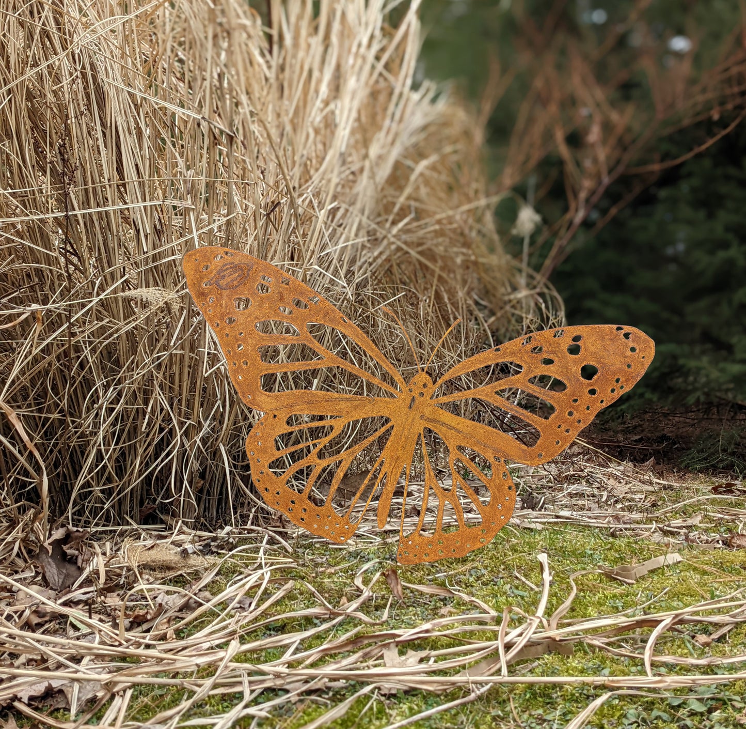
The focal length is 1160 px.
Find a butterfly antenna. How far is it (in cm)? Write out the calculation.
Location: (406, 335)
Endpoints: (387, 306), (422, 370)
Size in pixels = sqrt((422 - 387)^2 + (370 - 306)^2) = 73 px
True size ≈ 7.0 cm
Depth = focal length * true size / size in pixels = 1160 * 7.0 / 73 = 111.2 cm
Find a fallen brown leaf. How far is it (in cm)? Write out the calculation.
Location: (60, 558)
Endpoints: (57, 589), (64, 526)
Size in pixels = sqrt((64 - 57)^2 + (589 - 526)^2) = 63 px
True size ≈ 6.1 cm
Depth = focal length * true size / size in pixels = 1160 * 6.1 / 63 = 112.3 cm
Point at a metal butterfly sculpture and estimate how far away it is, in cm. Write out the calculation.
Location: (400, 408)
Endpoints: (228, 370), (571, 437)
Size in pixels = sqrt((571 - 228)^2 + (437 - 370)^2) = 349 px
True size ≈ 32.3 cm
Depth = focal length * true size / size in pixels = 1160 * 32.3 / 349 = 107.4 cm
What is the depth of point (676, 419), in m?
1.285
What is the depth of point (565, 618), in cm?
103.2
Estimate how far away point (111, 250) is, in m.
1.189
